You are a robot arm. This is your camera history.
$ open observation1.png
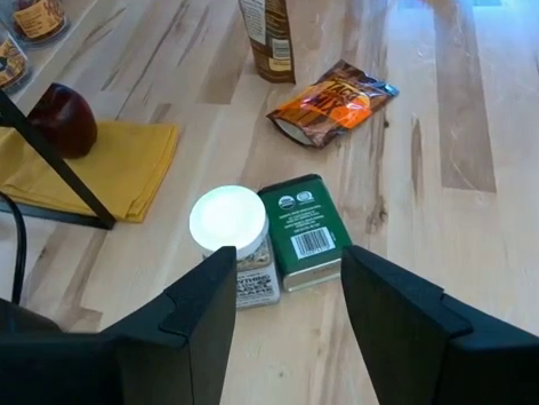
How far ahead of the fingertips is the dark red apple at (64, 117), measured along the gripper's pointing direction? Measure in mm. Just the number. 264
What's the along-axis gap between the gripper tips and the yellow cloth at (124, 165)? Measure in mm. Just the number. 277
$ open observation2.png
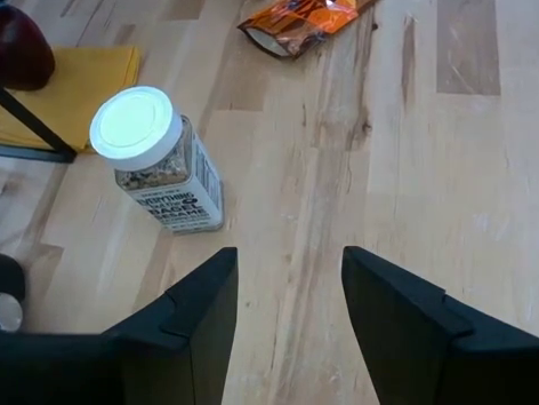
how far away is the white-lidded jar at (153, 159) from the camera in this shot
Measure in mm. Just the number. 185
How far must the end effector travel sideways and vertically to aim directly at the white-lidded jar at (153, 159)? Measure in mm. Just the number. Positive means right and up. [-57, +12]
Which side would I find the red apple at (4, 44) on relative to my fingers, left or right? left
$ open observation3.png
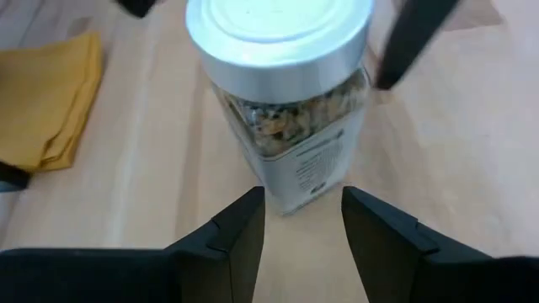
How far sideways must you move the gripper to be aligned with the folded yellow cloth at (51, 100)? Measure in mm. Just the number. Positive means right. -172
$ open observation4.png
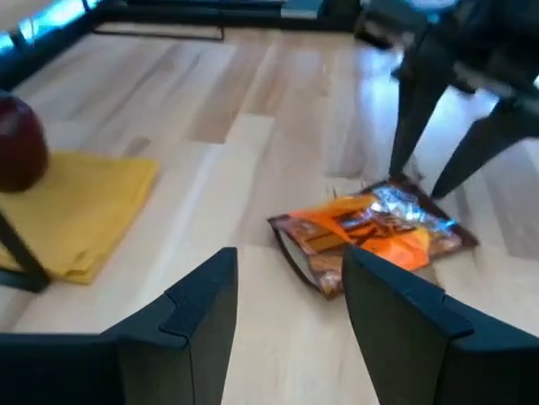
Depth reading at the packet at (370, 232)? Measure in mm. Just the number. 244
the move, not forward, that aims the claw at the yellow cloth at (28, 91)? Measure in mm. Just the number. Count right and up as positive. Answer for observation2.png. [-231, +35]
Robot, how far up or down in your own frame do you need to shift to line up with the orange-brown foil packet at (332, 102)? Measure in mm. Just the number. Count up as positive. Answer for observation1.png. +23
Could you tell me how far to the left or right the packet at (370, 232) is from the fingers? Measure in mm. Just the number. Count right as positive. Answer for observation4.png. +70
